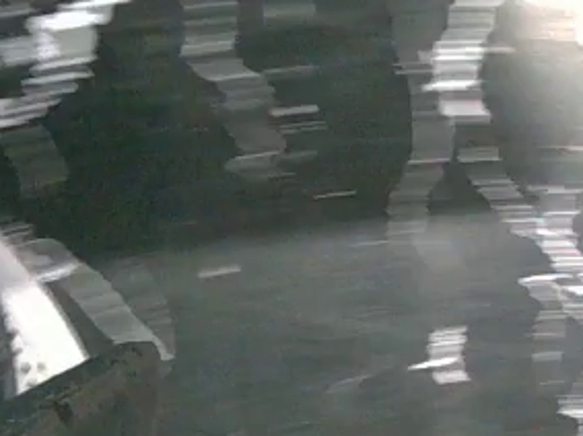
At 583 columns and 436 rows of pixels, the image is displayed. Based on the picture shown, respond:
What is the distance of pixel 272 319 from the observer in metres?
0.190

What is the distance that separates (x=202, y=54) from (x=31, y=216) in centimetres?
4.6

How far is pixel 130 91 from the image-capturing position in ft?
0.538

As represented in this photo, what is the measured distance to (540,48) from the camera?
0.161 meters

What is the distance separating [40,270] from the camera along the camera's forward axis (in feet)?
0.599

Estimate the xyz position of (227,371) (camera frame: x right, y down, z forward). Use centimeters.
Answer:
(-1.3, 3.3, 19.7)

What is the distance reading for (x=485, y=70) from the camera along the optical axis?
0.163 meters

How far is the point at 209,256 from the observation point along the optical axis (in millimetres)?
182

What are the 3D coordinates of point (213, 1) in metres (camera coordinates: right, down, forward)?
(-0.012, -0.036, 0.156)

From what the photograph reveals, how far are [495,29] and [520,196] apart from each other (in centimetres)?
3.6

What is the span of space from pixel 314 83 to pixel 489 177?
0.040 meters

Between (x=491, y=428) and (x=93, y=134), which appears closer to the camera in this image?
(x=93, y=134)

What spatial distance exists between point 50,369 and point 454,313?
8.4 centimetres

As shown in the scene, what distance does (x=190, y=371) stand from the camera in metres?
0.197

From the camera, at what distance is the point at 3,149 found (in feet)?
0.555

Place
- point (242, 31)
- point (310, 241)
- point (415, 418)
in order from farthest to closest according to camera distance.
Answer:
point (415, 418) → point (310, 241) → point (242, 31)

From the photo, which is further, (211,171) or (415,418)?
(415,418)

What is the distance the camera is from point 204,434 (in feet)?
0.678

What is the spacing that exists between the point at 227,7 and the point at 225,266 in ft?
0.173

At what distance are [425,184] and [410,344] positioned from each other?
0.132ft

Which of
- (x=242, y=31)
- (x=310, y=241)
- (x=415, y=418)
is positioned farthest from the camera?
(x=415, y=418)

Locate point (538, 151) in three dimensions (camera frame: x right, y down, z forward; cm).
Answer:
(4.9, -1.3, 17.1)

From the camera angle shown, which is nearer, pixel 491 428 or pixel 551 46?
pixel 551 46
